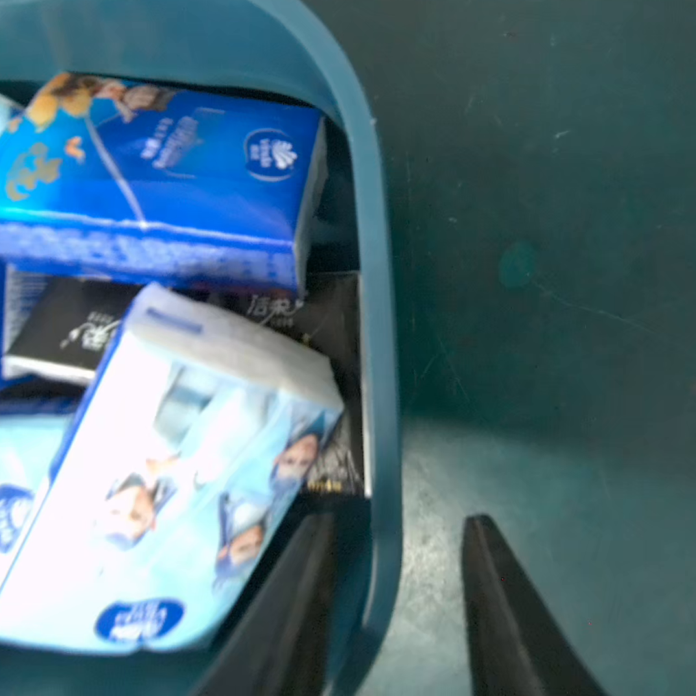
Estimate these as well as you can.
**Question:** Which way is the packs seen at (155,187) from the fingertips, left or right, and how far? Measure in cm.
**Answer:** left: 5.3 cm

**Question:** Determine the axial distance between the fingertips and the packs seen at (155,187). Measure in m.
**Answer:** about 0.040 m

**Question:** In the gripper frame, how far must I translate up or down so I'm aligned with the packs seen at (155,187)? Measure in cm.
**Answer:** up: 6.5 cm

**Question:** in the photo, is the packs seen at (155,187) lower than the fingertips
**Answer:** no

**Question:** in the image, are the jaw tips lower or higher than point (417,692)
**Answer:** higher

